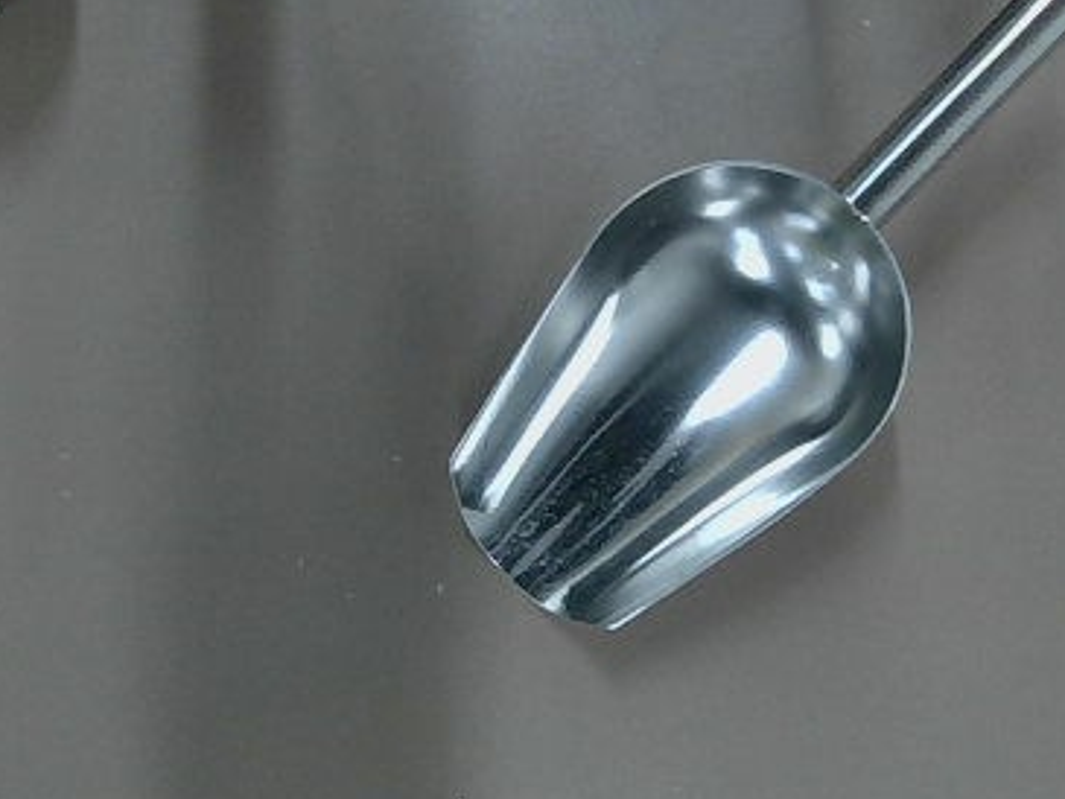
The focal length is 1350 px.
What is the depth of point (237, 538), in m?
0.42
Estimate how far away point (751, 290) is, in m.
0.39
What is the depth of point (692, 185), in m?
0.38
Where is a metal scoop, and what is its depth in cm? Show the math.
Pixel: (707, 368)
Edge pixels: (716, 163), (898, 391)
Size in the image = sqrt((898 - 716)^2 + (391 - 163)^2) = 292 px
Physical size ≈ 8.1 cm
Distance from the camera = focal length * physical size / size in the image = 1350 * 8.1 / 292 = 37.4 cm
